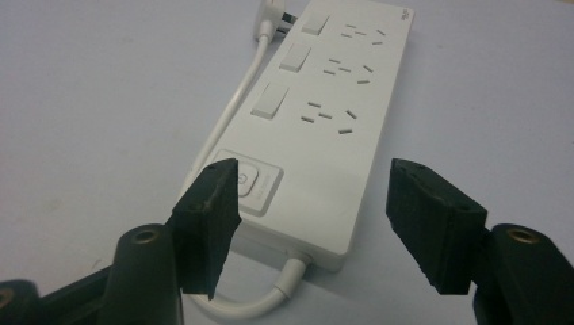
* **the plug near (271, 15) depth:** 9 in
* **Distance (pixel (451, 16), pixel (409, 282)):** 10 in
* **estimated depth of the white power strip near (325, 115):** 7 in
